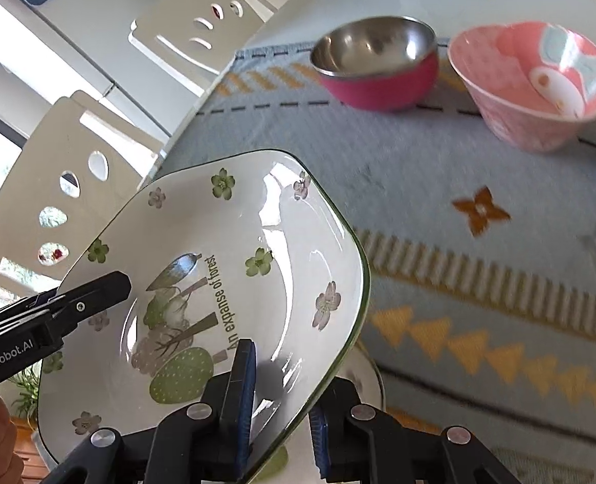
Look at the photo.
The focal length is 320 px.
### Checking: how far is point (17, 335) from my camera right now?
3.3 inches

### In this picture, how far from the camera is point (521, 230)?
7.0 inches

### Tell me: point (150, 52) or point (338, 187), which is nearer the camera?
point (338, 187)

